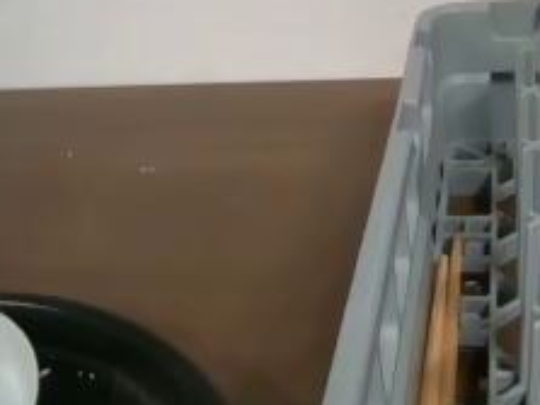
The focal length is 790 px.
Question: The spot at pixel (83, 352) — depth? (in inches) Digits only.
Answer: 15.0

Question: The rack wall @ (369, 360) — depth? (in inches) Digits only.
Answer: 8.4

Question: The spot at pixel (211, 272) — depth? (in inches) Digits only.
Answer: 17.3

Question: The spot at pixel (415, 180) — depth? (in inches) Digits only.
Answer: 12.3

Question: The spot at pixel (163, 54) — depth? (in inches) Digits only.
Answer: 26.3

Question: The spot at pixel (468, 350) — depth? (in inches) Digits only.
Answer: 13.2

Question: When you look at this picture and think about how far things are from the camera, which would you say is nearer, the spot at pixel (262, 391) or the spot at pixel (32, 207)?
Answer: spot at pixel (262, 391)

